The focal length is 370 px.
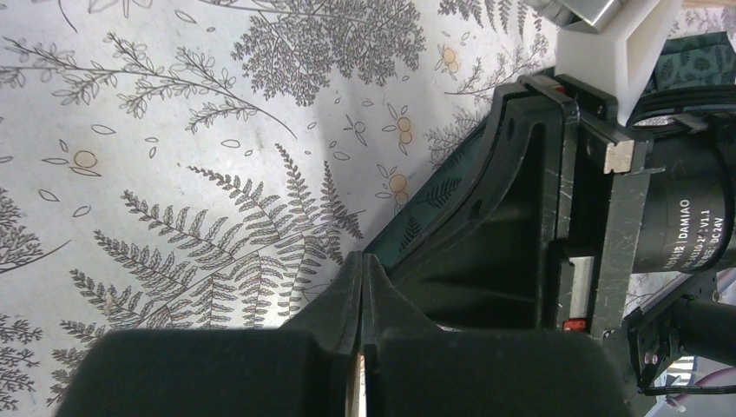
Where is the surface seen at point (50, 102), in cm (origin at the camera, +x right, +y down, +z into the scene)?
(-12.6, -4.3, 14.6)

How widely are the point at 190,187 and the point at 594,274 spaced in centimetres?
17.0

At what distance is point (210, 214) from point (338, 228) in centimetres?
6.8

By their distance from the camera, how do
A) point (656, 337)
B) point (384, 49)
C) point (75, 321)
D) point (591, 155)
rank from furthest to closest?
point (656, 337) > point (384, 49) > point (75, 321) > point (591, 155)

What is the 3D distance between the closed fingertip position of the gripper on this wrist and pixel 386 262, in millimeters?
68

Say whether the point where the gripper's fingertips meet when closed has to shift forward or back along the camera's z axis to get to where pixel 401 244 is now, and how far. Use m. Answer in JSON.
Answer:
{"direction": "forward", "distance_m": 0.071}

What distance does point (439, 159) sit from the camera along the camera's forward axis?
247mm

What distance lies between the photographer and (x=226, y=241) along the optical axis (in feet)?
0.596

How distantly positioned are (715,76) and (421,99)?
448 millimetres

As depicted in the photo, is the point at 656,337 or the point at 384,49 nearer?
the point at 384,49

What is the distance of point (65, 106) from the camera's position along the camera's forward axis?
0.488 feet

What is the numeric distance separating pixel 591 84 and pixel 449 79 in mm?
132

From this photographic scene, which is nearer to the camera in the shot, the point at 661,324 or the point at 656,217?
the point at 656,217

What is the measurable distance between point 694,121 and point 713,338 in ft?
1.262

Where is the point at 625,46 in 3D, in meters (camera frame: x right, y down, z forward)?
(0.076, -0.049, 0.109)

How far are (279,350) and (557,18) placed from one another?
0.146m

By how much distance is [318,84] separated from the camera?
202 millimetres

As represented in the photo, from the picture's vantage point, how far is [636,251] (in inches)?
5.04

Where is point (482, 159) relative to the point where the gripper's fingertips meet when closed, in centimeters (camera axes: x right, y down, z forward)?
(4.8, -4.1, 0.5)

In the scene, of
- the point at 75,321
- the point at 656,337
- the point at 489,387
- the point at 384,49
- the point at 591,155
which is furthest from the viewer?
the point at 656,337

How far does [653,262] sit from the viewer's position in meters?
0.131

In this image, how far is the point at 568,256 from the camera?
0.416 ft

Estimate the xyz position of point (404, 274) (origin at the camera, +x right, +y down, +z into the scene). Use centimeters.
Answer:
(1.5, 2.8, 16.5)

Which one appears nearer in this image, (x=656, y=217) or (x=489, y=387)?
(x=489, y=387)

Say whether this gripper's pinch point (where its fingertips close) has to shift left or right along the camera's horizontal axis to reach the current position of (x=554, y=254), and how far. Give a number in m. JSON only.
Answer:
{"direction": "right", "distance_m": 0.068}

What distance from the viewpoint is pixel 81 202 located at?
0.152 metres

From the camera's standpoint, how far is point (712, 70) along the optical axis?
1.448ft
